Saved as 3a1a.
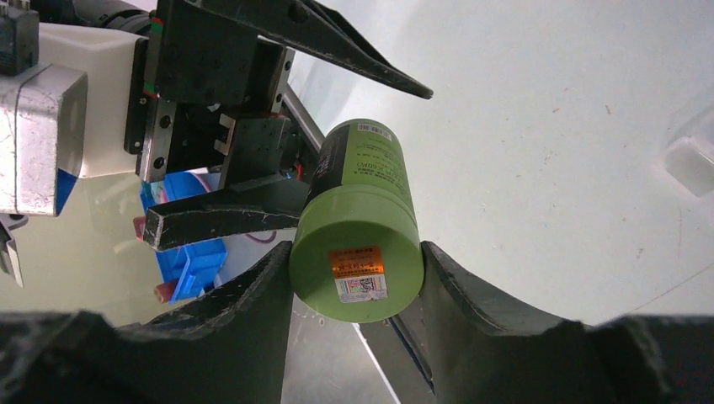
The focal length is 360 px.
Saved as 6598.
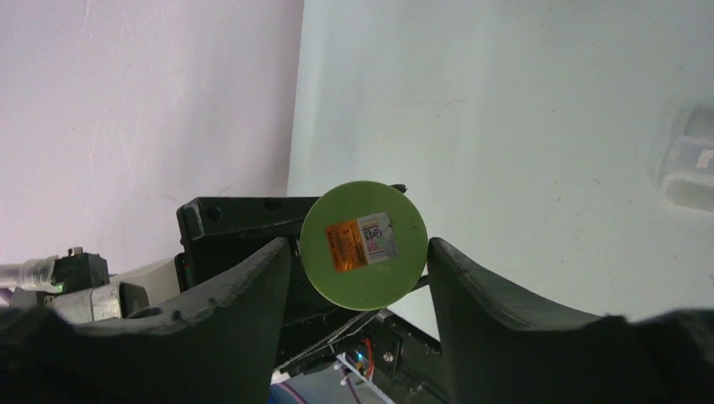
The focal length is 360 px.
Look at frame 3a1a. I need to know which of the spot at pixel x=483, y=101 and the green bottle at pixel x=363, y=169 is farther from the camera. The spot at pixel x=483, y=101.
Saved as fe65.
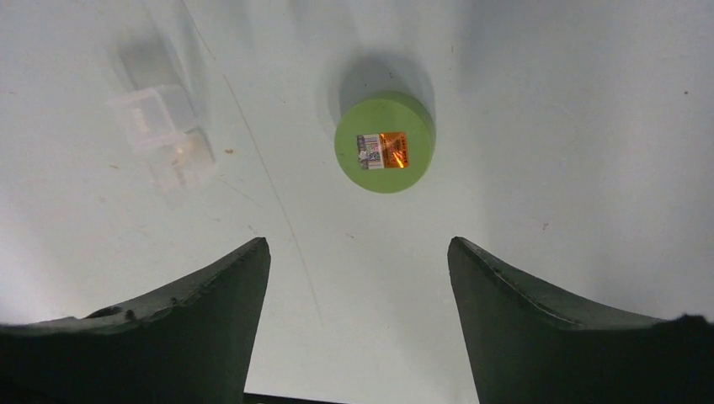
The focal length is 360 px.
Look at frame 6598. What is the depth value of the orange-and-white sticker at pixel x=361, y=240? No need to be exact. Approx. 0.14 m.
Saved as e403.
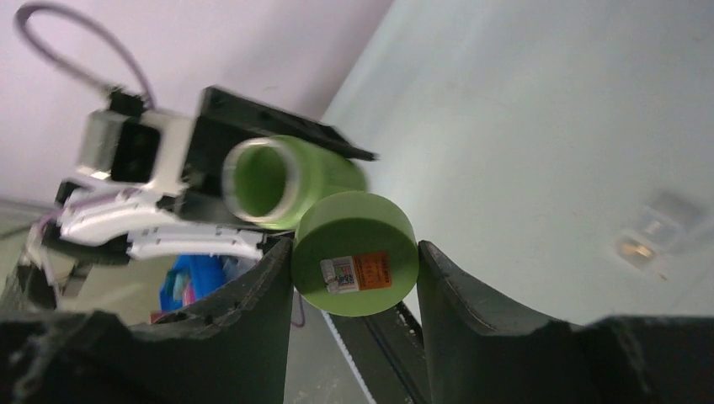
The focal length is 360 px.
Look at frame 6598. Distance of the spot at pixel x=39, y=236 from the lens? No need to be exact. Approx. 0.55 m.
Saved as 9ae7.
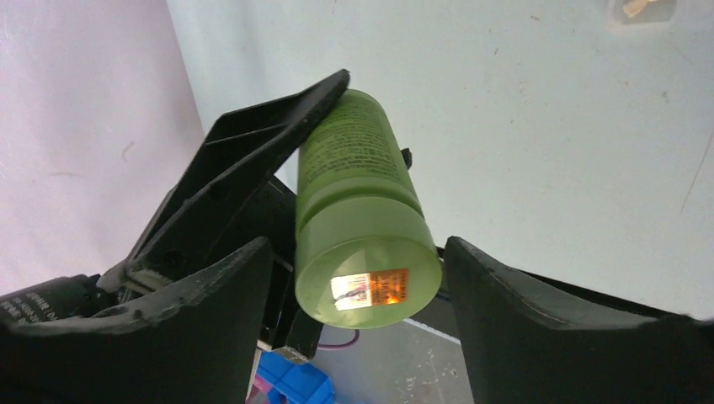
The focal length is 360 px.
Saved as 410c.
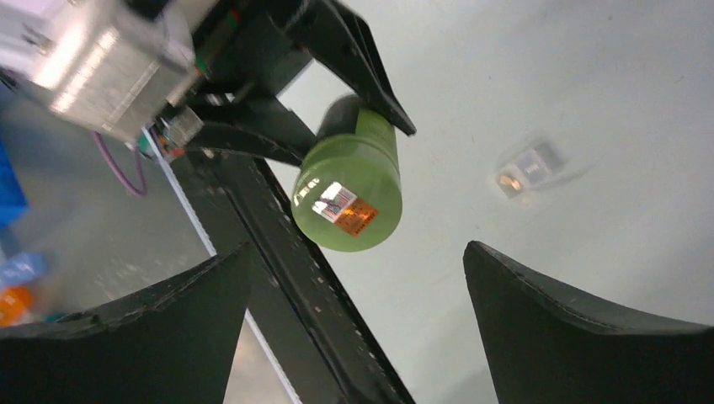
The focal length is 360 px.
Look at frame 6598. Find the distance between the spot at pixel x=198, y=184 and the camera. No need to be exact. Approx. 0.68 m.
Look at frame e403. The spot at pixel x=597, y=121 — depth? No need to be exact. Approx. 0.42 m.
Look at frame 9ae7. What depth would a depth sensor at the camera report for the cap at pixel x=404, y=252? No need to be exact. Approx. 0.11 m.
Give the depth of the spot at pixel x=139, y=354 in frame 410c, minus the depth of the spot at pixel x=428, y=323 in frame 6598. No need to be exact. -0.42 m.
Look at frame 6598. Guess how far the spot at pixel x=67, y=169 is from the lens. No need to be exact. Approx. 0.55 m.
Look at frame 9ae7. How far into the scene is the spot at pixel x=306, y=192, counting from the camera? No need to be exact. Approx. 0.14 m.
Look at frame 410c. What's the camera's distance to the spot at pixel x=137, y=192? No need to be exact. Approx. 0.55 m.
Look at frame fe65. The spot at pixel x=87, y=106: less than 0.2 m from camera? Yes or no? No.
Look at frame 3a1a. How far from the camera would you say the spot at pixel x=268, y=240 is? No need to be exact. Approx. 0.65 m.
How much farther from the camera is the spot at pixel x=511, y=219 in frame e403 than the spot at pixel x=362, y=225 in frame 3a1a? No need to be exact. 0.34 m.
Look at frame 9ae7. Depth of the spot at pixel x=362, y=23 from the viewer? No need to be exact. Approx. 0.38 m.
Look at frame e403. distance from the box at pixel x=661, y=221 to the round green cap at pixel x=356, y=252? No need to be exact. Approx. 0.36 m.
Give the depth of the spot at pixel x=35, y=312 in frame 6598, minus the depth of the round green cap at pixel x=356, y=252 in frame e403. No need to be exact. -0.09 m.
